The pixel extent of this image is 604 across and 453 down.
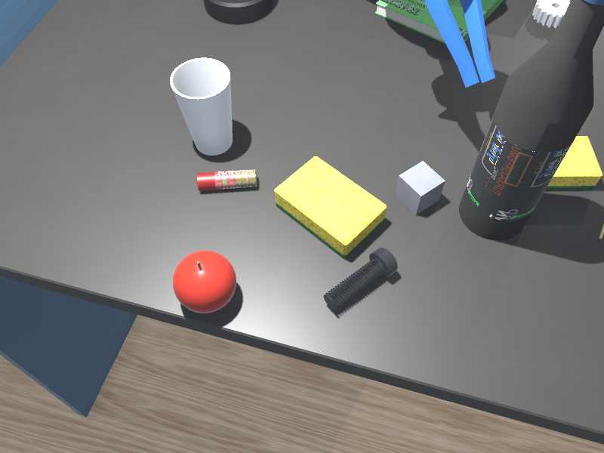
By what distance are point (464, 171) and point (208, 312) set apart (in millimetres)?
354

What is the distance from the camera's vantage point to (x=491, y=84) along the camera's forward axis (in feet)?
2.499

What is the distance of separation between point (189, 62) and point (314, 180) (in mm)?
200

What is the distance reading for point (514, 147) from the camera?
505 mm

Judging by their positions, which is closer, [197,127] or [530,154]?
[530,154]

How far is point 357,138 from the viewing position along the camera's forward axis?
710mm

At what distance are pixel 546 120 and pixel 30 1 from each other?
2.483ft

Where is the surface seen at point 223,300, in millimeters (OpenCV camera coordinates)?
(-78, 74, 549)

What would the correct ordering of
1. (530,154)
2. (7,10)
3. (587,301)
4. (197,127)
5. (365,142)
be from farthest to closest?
(7,10), (365,142), (197,127), (587,301), (530,154)

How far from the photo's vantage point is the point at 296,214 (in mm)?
625

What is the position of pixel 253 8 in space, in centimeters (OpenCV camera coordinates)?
(-7.3, -32.8, 82.6)

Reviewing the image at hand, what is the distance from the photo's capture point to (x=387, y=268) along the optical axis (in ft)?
1.887

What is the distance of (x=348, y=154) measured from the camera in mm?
696

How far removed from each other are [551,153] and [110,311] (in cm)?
108.5

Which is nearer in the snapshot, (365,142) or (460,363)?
(460,363)

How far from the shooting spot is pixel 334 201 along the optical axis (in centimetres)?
61.7

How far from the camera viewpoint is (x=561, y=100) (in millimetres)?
456
